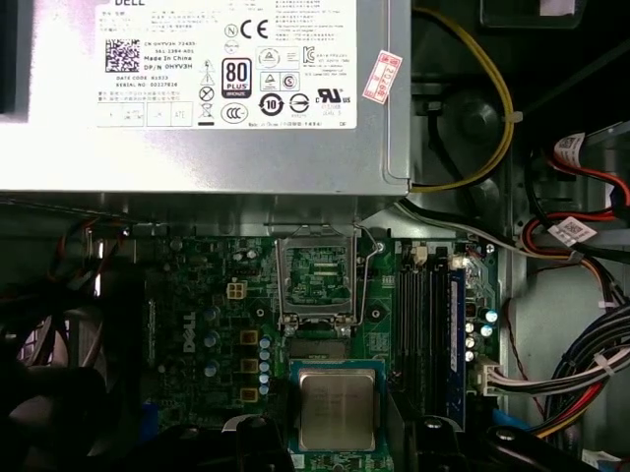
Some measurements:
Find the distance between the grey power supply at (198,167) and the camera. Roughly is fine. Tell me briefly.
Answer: Around 11 cm.
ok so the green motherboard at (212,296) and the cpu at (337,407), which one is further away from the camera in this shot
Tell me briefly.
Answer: The green motherboard is farther.
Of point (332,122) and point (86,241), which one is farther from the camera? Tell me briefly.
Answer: I think point (86,241).
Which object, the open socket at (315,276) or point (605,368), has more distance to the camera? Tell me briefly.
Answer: Farther: the open socket at (315,276)
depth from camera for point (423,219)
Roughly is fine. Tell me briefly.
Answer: The depth is 25 cm.
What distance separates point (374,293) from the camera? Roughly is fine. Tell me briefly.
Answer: Estimated at 25 cm.
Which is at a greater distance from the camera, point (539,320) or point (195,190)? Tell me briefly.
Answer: That's point (539,320).
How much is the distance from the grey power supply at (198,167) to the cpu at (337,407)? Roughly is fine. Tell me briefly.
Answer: The distance is about 10 cm.
